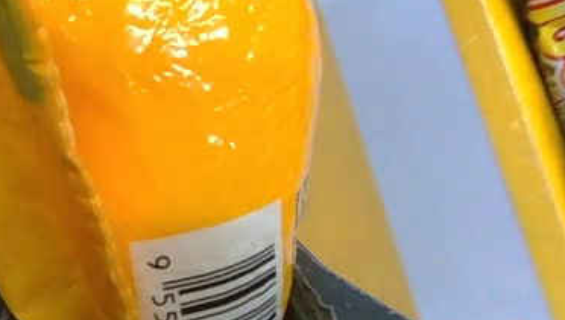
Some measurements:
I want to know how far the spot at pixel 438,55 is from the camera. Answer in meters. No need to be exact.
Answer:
approx. 0.74 m
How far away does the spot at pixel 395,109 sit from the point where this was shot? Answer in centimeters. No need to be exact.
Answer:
approx. 76 cm
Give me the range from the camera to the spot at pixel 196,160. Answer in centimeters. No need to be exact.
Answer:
approx. 8 cm
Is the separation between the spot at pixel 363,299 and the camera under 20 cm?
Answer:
yes
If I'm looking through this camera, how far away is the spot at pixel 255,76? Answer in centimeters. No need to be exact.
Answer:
approx. 8 cm
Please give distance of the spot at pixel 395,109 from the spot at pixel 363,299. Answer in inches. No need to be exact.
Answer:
approx. 26 in
